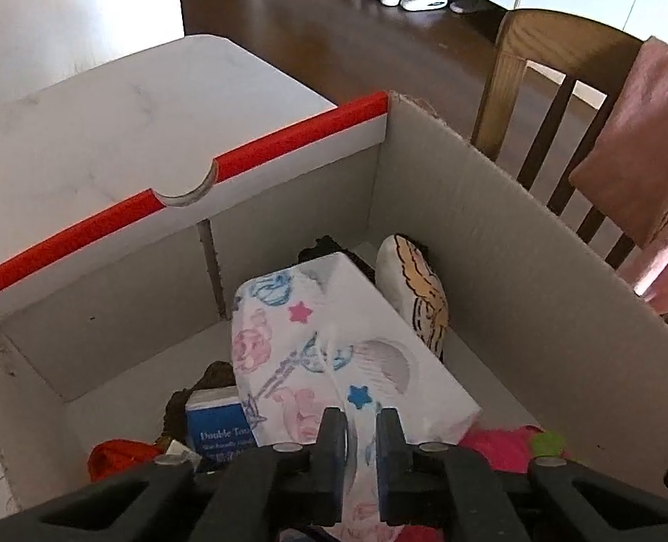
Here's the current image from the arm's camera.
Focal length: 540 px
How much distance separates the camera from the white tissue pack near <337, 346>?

The range from the camera to the white tissue pack near <337, 346> is 7.5 inches.

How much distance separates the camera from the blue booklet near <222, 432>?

The range from the camera to the blue booklet near <222, 432> is 7.2 inches.

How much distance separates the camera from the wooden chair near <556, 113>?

The range from the camera to the wooden chair near <556, 113> is 23.6 inches.

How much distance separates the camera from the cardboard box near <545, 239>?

The range from the camera to the cardboard box near <545, 239> is 8.0 inches.

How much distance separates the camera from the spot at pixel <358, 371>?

The range from the camera to the spot at pixel <358, 371> is 7.3 inches.

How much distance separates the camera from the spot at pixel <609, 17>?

The range from the camera to the spot at pixel <609, 17> is 57.4 inches.

